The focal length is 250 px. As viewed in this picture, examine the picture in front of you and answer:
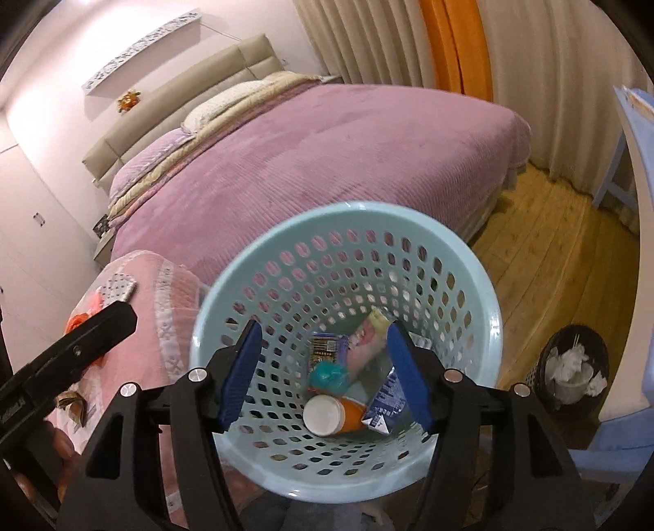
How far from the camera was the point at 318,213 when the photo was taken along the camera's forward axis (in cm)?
26.1

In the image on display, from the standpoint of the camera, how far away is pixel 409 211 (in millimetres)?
221

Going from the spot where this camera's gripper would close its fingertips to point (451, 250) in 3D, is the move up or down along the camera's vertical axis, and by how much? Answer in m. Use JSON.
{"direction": "up", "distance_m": 0.049}

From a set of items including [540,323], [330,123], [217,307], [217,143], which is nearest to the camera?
[217,307]

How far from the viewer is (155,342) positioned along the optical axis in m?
0.210

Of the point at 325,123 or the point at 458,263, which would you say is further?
the point at 325,123

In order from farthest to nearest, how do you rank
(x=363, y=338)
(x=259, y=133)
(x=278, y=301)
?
(x=259, y=133), (x=363, y=338), (x=278, y=301)

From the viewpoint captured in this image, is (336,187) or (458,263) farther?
(336,187)

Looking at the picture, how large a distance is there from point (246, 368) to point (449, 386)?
7.6 cm

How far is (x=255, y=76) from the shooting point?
1627 millimetres

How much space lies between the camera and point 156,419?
0.060 metres

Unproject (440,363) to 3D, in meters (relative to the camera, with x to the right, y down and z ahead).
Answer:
(0.043, 0.037, 0.083)

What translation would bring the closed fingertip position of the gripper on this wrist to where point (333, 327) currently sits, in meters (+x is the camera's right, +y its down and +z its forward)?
(0.009, 0.058, 0.247)

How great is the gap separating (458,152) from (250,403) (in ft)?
2.260

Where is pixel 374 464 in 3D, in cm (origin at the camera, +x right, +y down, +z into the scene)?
(3.6, 15.2, 14.5)

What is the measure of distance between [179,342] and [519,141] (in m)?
1.122

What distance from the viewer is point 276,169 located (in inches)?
29.04

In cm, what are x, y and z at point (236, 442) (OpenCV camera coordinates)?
(-6.9, 13.6, 14.9)

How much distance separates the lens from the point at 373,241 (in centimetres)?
26.7

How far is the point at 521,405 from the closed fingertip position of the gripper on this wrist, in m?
0.098

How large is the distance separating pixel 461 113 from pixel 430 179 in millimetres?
401

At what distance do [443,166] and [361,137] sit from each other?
0.289 metres

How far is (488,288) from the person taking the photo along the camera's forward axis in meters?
0.155

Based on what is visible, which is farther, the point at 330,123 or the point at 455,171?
the point at 330,123

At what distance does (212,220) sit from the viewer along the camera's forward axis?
2.259ft

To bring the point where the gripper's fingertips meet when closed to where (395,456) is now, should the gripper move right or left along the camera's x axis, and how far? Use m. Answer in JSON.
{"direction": "right", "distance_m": 0.051}

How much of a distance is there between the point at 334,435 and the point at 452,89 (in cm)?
175.5
